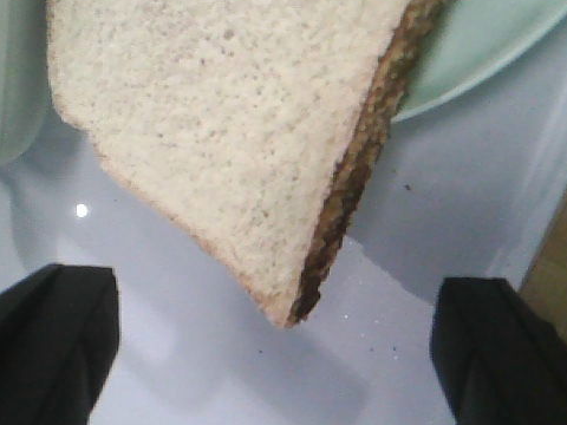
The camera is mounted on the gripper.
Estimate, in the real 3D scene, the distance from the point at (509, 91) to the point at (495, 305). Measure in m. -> 0.067 m
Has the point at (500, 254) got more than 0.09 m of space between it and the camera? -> Yes
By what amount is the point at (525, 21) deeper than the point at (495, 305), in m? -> 0.028 m
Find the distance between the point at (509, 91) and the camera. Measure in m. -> 0.144 m
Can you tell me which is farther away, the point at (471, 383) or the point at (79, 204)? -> The point at (79, 204)
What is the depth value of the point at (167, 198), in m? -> 0.177 m
